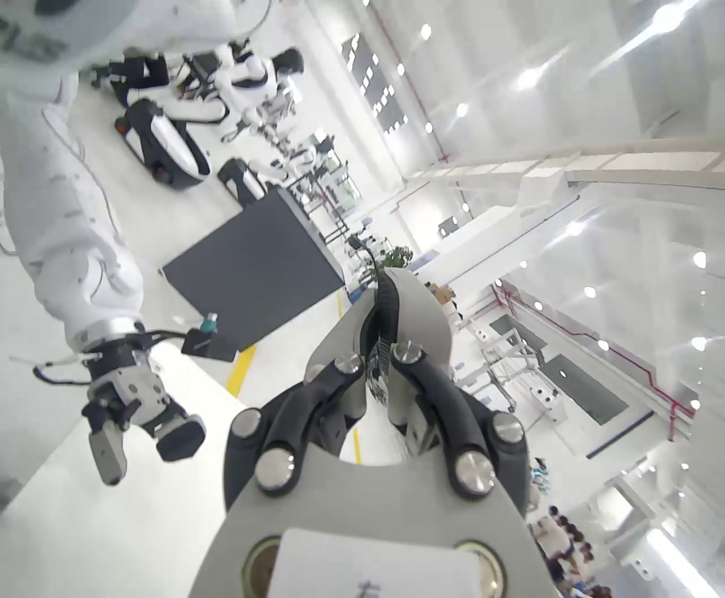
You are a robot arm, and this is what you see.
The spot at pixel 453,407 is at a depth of 69 millimetres.
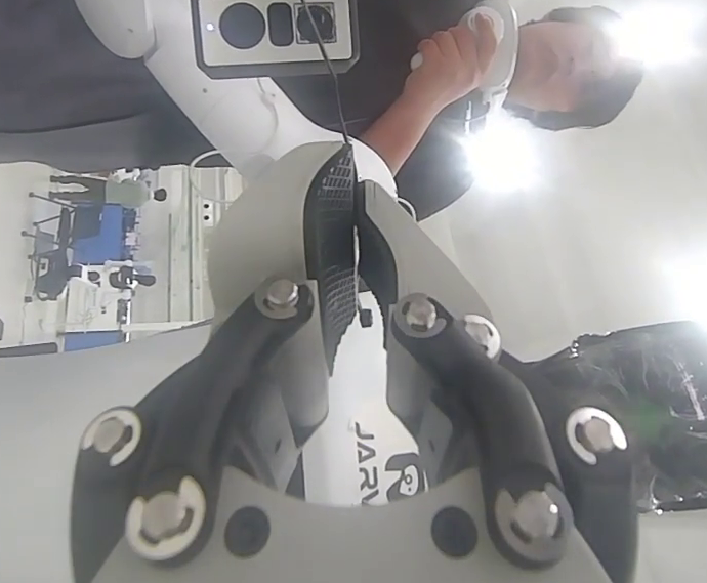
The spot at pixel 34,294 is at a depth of 4148 millimetres.
